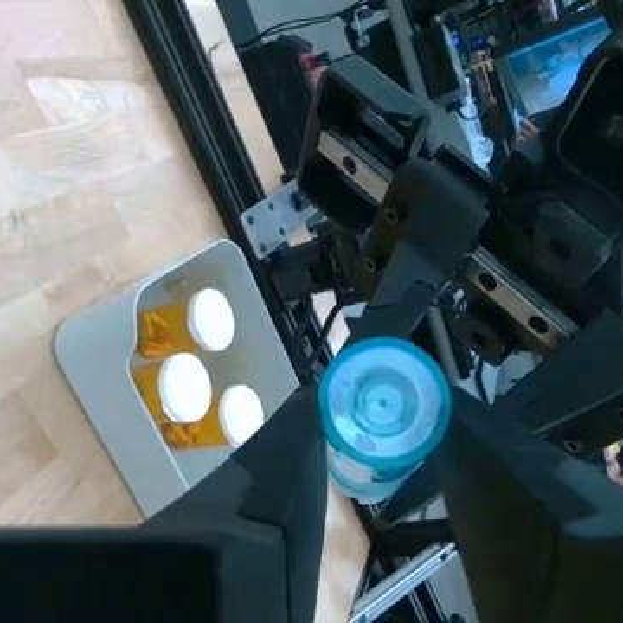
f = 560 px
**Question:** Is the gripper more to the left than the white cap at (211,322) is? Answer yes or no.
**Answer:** No

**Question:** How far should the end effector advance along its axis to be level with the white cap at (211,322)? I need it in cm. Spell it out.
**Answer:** Twenty-eight centimetres

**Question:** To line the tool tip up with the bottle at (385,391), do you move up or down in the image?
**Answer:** Up

